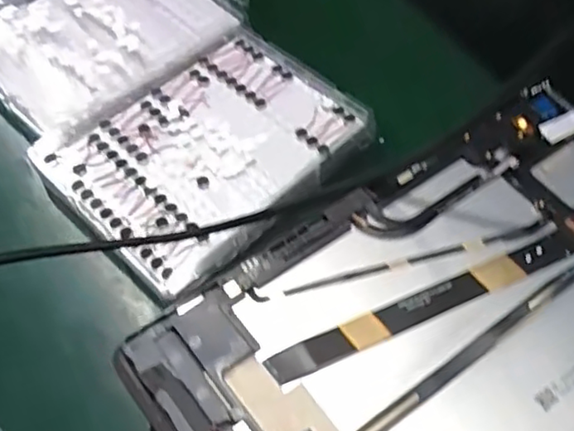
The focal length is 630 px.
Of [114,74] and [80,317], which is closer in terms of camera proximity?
[80,317]

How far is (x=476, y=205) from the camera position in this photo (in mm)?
280

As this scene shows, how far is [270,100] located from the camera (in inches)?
20.93

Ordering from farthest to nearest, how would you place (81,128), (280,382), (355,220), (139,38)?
(139,38) > (81,128) > (355,220) > (280,382)

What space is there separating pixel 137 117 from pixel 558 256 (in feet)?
1.20

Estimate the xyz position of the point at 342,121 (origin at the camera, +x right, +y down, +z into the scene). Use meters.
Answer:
(0.044, -0.071, 0.509)

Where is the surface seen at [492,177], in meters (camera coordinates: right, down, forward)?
(0.094, -0.016, 0.289)

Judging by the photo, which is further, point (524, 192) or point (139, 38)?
point (139, 38)

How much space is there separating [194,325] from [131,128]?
30.7cm

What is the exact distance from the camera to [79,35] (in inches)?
22.87

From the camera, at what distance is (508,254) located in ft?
0.87

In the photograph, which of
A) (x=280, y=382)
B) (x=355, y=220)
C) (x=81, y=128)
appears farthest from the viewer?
(x=81, y=128)

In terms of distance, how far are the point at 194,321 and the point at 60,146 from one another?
1.028ft

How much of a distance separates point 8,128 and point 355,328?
1.335ft

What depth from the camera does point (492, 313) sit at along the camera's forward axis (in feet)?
0.81

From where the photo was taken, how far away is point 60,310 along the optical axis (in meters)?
0.45

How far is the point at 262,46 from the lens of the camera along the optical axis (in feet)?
1.86

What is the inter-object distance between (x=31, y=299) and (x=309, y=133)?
0.782 feet

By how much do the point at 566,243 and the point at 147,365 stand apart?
18.1cm

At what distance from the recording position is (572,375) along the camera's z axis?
22.9 cm

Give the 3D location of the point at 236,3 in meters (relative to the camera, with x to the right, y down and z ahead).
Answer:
(-0.044, -0.186, 0.603)

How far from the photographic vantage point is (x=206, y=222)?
0.47 metres

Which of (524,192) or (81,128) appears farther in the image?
(81,128)
